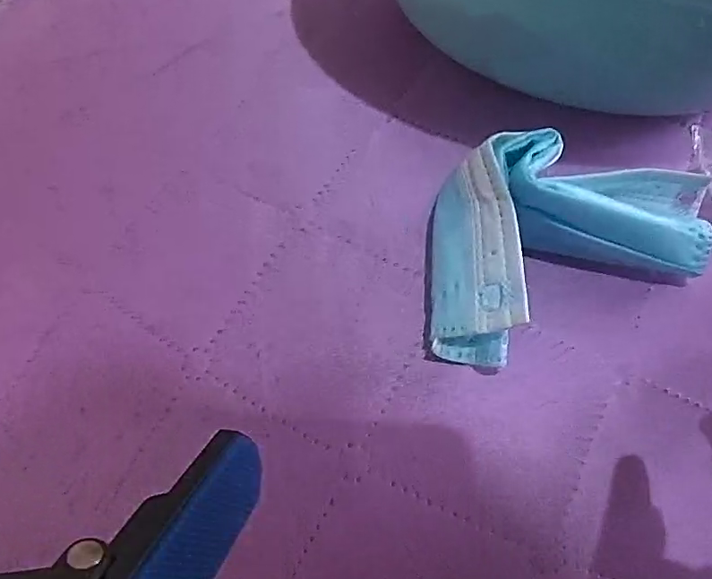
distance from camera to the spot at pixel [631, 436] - 13.9 centimetres
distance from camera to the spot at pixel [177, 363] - 16.6 centimetres
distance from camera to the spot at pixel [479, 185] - 14.9 centimetres
